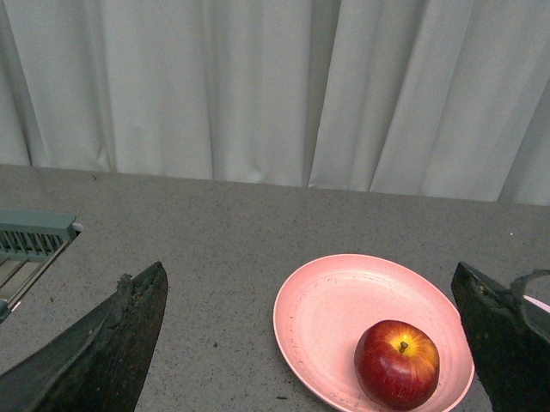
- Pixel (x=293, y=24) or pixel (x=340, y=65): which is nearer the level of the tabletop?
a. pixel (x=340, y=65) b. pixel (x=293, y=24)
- a
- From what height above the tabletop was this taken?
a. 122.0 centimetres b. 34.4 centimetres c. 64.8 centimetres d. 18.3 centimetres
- b
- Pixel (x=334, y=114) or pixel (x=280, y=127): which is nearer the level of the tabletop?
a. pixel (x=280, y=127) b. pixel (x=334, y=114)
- a
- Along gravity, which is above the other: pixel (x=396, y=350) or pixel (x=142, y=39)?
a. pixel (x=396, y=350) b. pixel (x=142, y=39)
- b
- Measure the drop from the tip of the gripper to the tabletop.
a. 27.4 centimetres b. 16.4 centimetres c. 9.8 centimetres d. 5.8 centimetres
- a
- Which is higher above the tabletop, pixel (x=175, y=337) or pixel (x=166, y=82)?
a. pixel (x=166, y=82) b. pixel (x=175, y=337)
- a
